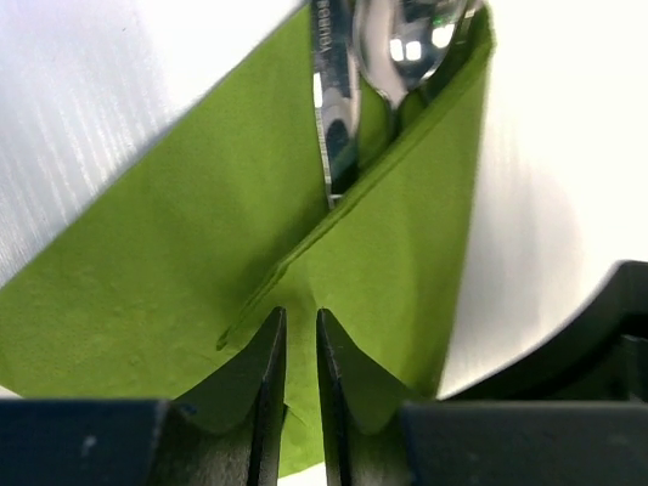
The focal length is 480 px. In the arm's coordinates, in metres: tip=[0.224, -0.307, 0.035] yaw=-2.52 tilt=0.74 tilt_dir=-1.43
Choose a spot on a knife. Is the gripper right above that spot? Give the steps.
Knife: pixel (337, 86)
Where the gripper would land: (289, 314)
Offset right in the image ~ 0.020 m
Offset up in the image ~ 0.072 m
Image right, in the arm's axes = (cos(yaw), sin(yaw)) = (cos(-2.52), sin(-2.52)) = (-0.813, -0.582)
Image up, in the arm's axes = (-sin(yaw), cos(yaw)) = (0.582, -0.813)
Move = offset right * image right + offset up * image up = 0.020 * (-0.813, -0.582) + 0.072 * (0.582, -0.813) = (0.026, -0.070) m
Goal = tip + move = (0.224, -0.307) + (0.026, -0.070) = (0.250, -0.377) m
Length of the move = sqrt(0.026**2 + (-0.070)**2) = 0.075 m
Lined up (within 0.02 m)? 0.075 >= 0.02, so no
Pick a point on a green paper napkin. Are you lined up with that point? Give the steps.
Green paper napkin: pixel (215, 232)
Where the gripper would land: (289, 314)
Offset right in the image ~ -0.021 m
Offset up in the image ~ 0.027 m
Image right, in the arm's axes = (cos(yaw), sin(yaw)) = (cos(-2.52), sin(-2.52)) = (-0.813, -0.582)
Image up, in the arm's axes = (-sin(yaw), cos(yaw)) = (0.582, -0.813)
Move = offset right * image right + offset up * image up = -0.021 * (-0.813, -0.582) + 0.027 * (0.582, -0.813) = (0.033, -0.010) m
Goal = tip + move = (0.224, -0.307) + (0.033, -0.010) = (0.257, -0.317) m
Length of the move = sqrt(0.033**2 + (-0.010)**2) = 0.034 m
Lined up (within 0.02 m)? 0.034 >= 0.02, so no
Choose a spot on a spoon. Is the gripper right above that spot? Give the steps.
Spoon: pixel (410, 12)
Where the gripper would land: (289, 314)
Offset right in the image ~ 0.038 m
Offset up in the image ~ 0.094 m
Image right, in the arm's axes = (cos(yaw), sin(yaw)) = (cos(-2.52), sin(-2.52)) = (-0.813, -0.582)
Image up, in the arm's axes = (-sin(yaw), cos(yaw)) = (0.582, -0.813)
Move = offset right * image right + offset up * image up = 0.038 * (-0.813, -0.582) + 0.094 * (0.582, -0.813) = (0.024, -0.099) m
Goal = tip + move = (0.224, -0.307) + (0.024, -0.099) = (0.248, -0.406) m
Length of the move = sqrt(0.024**2 + (-0.099)**2) = 0.102 m
Lined up (within 0.02 m)? 0.102 >= 0.02, so no
